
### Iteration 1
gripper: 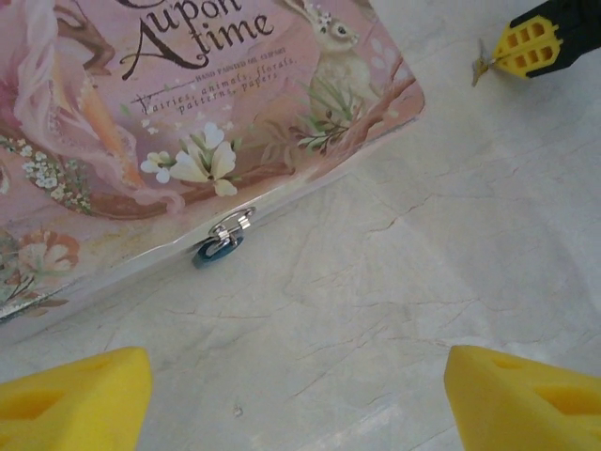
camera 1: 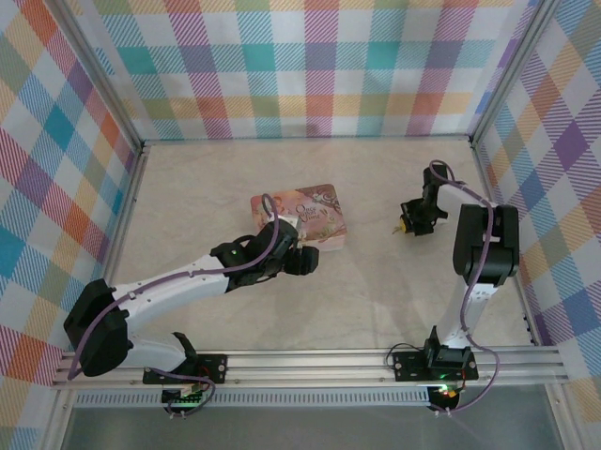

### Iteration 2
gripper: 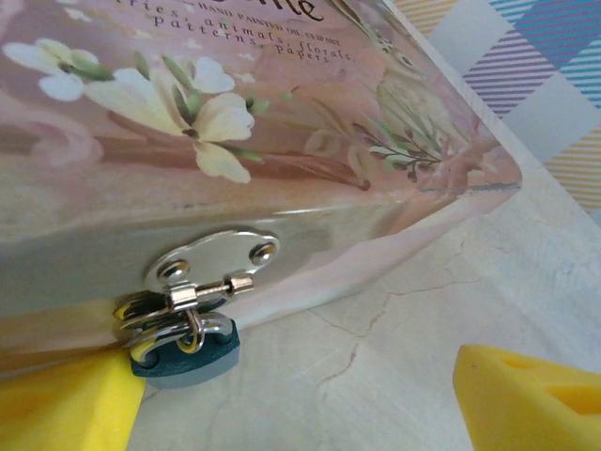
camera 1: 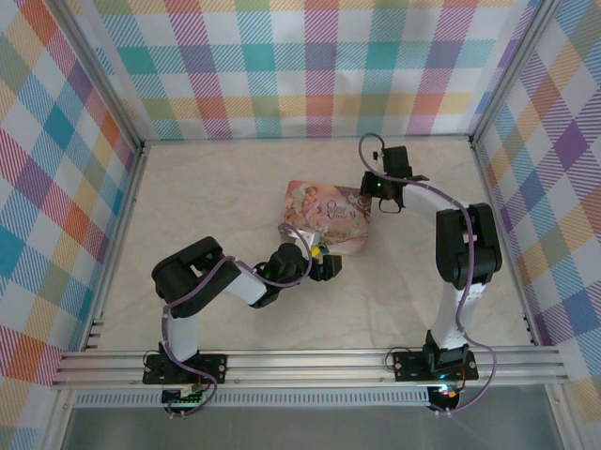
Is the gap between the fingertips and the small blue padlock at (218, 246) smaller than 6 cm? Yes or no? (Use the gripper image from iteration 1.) no
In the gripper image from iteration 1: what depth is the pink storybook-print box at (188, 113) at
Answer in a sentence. The pink storybook-print box at (188, 113) sits 15.1 cm from the camera.
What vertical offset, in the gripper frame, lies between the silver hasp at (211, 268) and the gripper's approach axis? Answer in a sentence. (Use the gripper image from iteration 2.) Measured in the wrist cam image, the silver hasp at (211, 268)'s vertical distance from the end effector's aim line is 3.6 cm up.
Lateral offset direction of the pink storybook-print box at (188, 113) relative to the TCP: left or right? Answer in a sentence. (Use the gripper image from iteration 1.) To line up with the pink storybook-print box at (188, 113), the gripper must shift left.
